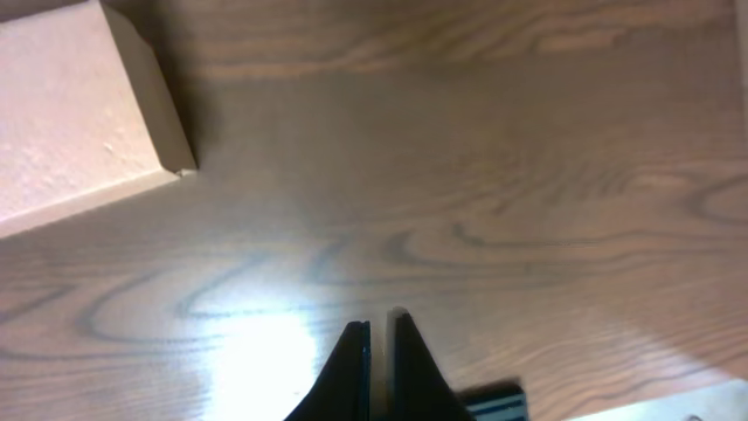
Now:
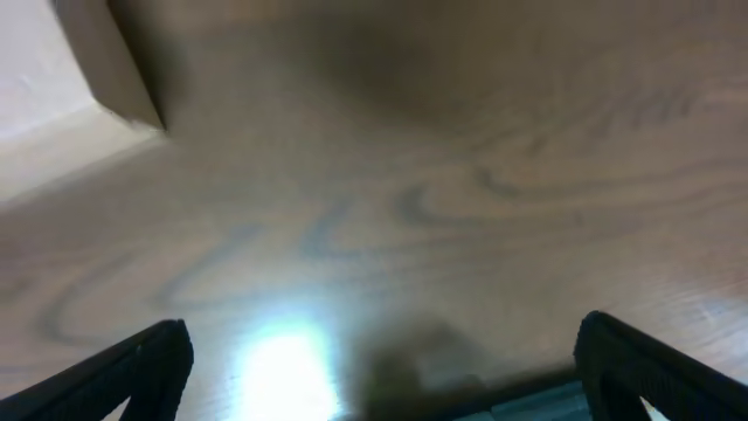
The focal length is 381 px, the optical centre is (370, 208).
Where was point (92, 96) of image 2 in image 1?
[159, 163]
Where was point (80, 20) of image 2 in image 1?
[144, 87]
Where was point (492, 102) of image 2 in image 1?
[470, 168]
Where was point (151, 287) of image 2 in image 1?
[175, 298]
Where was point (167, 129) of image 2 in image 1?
[199, 168]
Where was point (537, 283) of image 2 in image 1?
[490, 317]
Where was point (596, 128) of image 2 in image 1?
[551, 196]
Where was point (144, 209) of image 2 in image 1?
[173, 233]
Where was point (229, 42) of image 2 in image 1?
[257, 98]
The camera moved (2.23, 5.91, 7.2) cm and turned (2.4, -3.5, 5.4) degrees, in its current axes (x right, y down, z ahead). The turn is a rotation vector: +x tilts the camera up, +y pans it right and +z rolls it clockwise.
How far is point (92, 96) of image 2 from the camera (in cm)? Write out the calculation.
In image 1: (159, 163)
Lens distortion: small
Without the rotation = (159, 163) rotated by (-2.4, 3.5, -5.4) degrees = (187, 199)
Disparity in y = 199 − 96 = 103 px
Pixels from centre = 199 − 208 = -9 px
Depth = (focal length × move down − pixels from centre × move ahead) / disparity = (381 × 5.91 − (-9) × 7.2) / 103 = (2251.71 − (-64.8)) / 103 = 2316.51 / 103 = 22.5 cm
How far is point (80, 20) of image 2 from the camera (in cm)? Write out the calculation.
In image 1: (144, 87)
Lens distortion: small
Without the rotation = (144, 87) rotated by (-2.4, 3.5, -5.4) degrees = (168, 128)
Disparity in y = 128 − 20 = 108 px
Pixels from centre = 128 − 208 = -80 px
Depth = (focal length × move down − pixels from centre × move ahead) / disparity = (381 × 5.91 − (-80) × 7.2) / 108 = (2251.71 − (-576)) / 108 = 2827.71 / 108 = 26.2 cm
